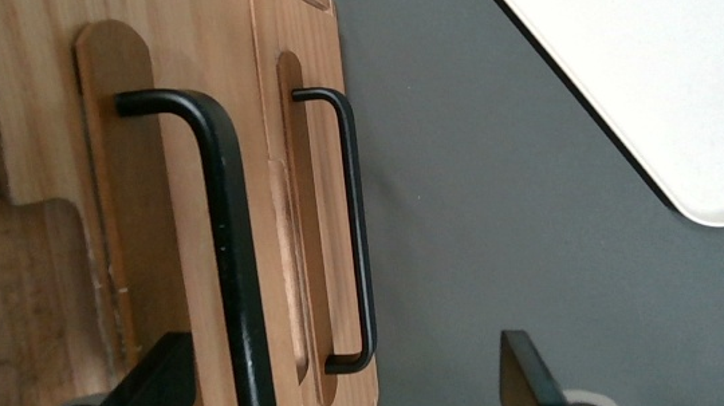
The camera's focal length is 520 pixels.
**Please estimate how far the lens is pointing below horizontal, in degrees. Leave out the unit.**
72

